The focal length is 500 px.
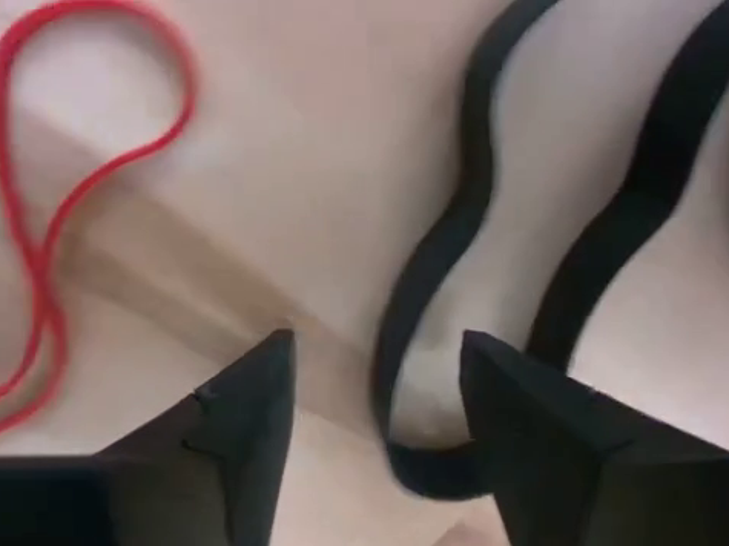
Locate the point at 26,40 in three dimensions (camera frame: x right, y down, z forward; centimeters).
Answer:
(-5.6, -3.8, 7.9)

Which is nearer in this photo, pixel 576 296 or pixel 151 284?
pixel 151 284

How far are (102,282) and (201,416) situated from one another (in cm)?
4.5

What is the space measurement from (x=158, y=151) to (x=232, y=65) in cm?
2.0

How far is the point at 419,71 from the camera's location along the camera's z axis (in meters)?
0.094

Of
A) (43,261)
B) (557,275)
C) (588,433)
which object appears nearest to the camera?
(588,433)

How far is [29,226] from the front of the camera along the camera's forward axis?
0.293 feet

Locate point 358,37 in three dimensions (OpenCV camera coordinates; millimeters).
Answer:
(-1, -42, 90)

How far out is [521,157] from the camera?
4.12 inches

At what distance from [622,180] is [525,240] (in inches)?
0.98

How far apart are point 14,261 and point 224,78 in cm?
5.3

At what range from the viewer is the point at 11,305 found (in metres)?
0.093

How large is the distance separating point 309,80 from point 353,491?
99 millimetres

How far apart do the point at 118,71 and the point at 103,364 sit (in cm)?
5.8

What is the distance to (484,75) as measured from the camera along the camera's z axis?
3.79 inches

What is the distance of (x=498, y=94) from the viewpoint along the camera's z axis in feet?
0.323

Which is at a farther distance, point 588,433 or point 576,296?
point 576,296

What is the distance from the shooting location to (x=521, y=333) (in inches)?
4.75

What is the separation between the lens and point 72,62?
82mm

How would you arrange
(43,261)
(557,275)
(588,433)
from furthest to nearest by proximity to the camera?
(557,275) > (43,261) > (588,433)

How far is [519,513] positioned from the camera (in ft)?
0.268

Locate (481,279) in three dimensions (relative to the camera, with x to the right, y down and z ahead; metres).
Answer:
(0.026, 0.002, 0.113)

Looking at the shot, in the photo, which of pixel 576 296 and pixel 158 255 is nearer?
pixel 158 255
